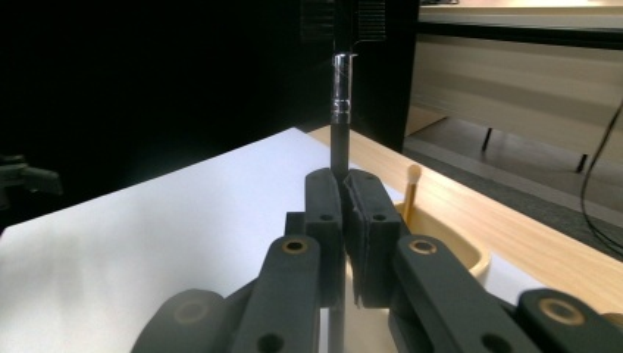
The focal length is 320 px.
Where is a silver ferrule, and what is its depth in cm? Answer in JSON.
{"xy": [343, 58], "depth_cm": 10.8}
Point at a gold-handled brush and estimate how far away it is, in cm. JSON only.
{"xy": [413, 172], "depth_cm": 22.8}
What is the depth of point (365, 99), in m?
1.218
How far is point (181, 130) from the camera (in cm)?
92.5
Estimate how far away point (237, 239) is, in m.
0.391
